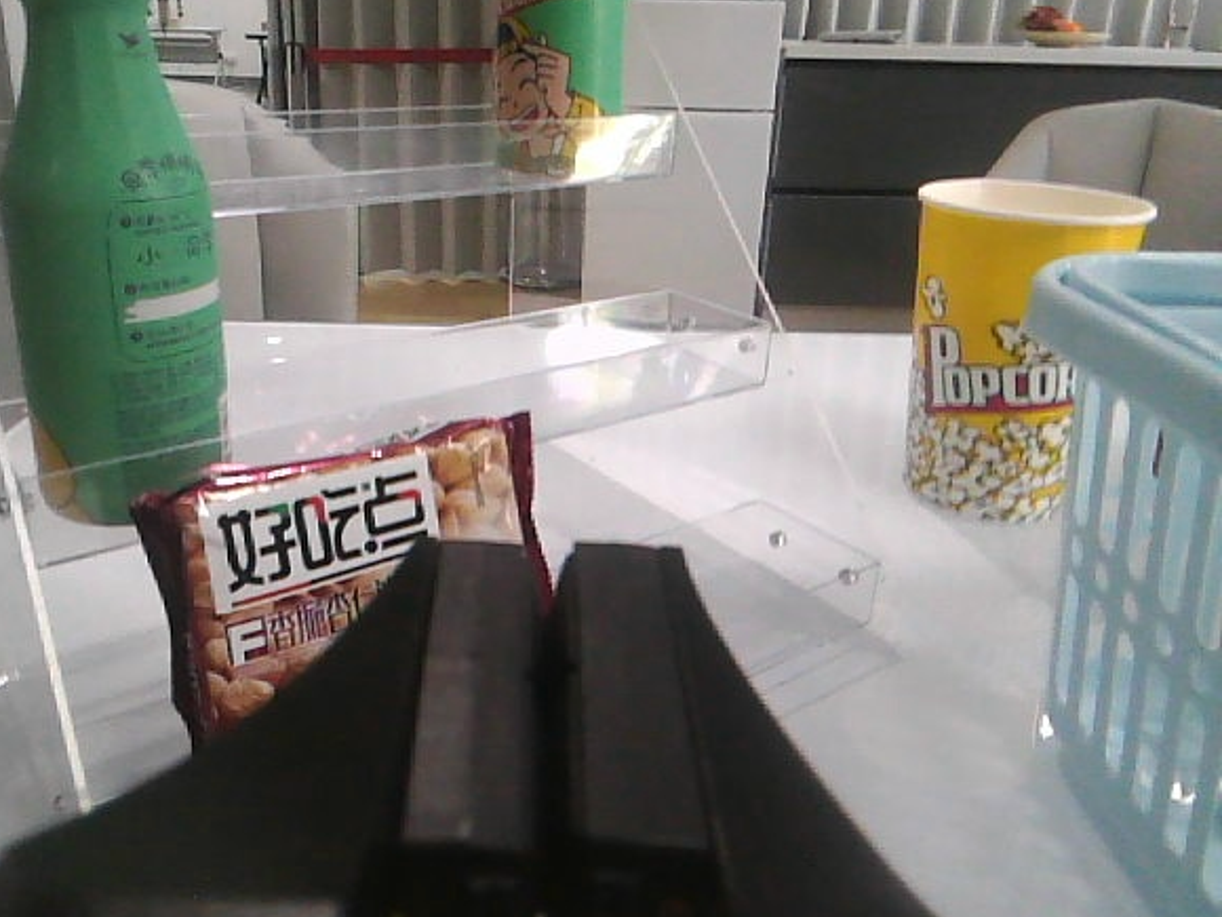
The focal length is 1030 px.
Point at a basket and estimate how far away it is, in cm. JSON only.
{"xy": [1134, 317], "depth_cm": 31.6}
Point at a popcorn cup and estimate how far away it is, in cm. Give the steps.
Location: (991, 391)
Edges: (1008, 521), (1039, 183)
Apparent size = √((1039 - 1008)² + (521 - 183)²) = 339 px
True size ≈ 20.2 cm
Distance from the camera = focal length · true size / apparent size = 1030 · 20.2 / 339 = 61.4 cm
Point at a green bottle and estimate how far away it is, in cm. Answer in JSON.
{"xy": [106, 197], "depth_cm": 32.0}
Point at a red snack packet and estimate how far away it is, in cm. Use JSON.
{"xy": [268, 555], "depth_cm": 32.9}
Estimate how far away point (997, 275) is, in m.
0.546
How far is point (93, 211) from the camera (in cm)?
32.0
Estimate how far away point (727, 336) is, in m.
0.514
